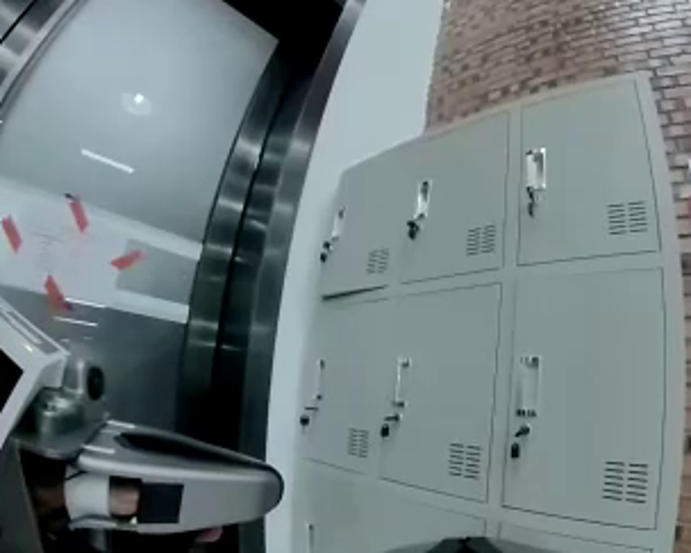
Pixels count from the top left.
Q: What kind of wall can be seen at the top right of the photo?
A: A brick wall
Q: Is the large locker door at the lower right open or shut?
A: It is shut.
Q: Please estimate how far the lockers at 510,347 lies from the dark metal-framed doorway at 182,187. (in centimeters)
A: 100.1
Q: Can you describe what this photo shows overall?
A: A bank of pale grey lockers with handles, keys and vent slots stands against a wall that is partly brick. To the left is a glass panel with a dark, shiny metal frame and a sheet held on by red tape. Part of a grey mechanical device reaches in from the lower left.
